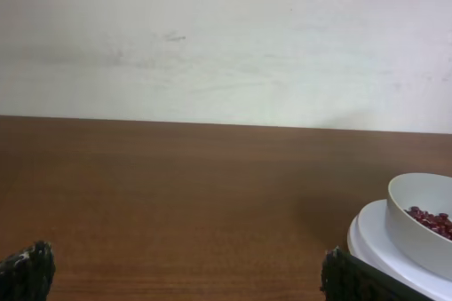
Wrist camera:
Find the left/right offset of the white scale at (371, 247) relative to the tips of the gripper. Roughly is fine. Don't use digits.
Right seven inches.
would 9 inches of forward travel leave the gripper short of the white scale
No.
Camera distance of the bowl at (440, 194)? Roughly is fine. Don't use digits.
Twelve inches.
Does reaching the bowl mean moving the hand left or right?
Right.
